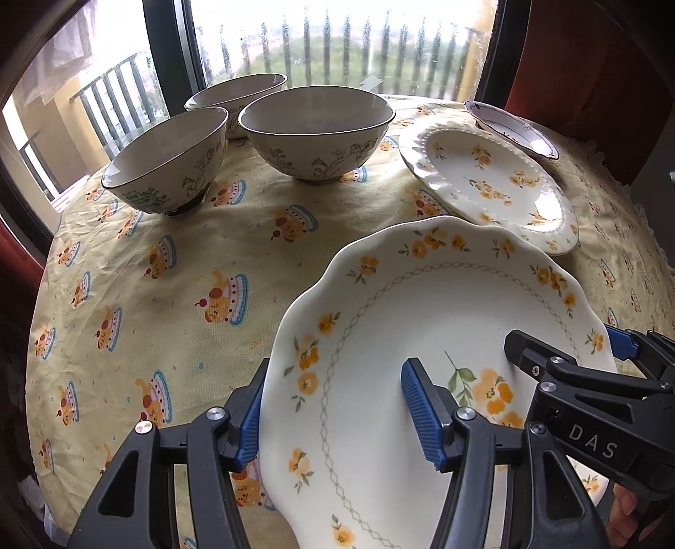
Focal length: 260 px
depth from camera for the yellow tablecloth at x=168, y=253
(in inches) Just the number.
7.0
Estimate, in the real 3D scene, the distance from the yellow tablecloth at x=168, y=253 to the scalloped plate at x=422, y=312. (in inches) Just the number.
7.7
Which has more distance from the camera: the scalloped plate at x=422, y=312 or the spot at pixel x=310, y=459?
scalloped plate at x=422, y=312
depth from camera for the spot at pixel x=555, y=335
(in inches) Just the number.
4.9
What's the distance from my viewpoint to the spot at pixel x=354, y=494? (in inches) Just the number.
3.4
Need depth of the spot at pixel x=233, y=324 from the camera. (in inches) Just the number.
6.1
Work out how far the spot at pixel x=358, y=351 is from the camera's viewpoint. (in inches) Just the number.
4.8
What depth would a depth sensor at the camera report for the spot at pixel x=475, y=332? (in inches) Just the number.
5.4
